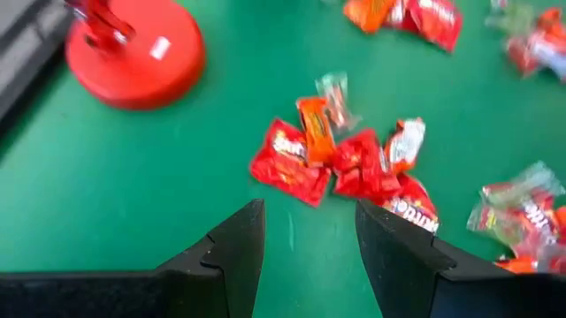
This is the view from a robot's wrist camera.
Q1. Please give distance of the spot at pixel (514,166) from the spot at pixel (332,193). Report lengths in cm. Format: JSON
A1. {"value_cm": 22.5}

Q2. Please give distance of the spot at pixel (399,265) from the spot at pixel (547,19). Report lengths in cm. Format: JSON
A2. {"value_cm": 52.6}

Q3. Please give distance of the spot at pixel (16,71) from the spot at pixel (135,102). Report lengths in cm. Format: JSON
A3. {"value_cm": 13.5}

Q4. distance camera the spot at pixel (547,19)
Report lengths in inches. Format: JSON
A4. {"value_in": 15.9}

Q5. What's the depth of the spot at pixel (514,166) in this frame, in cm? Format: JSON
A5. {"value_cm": 33.7}

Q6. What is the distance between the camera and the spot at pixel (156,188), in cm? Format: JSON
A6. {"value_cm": 29.8}

